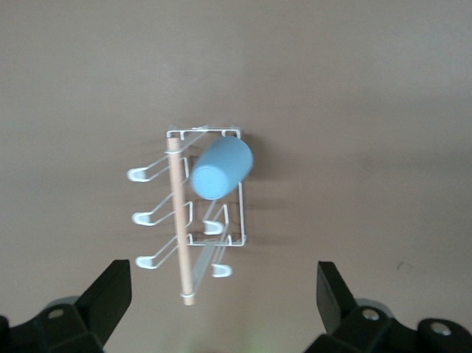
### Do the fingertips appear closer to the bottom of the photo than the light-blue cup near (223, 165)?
Yes

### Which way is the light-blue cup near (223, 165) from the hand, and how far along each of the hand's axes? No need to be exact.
Left by 2 centimetres; up by 3 centimetres; forward by 28 centimetres

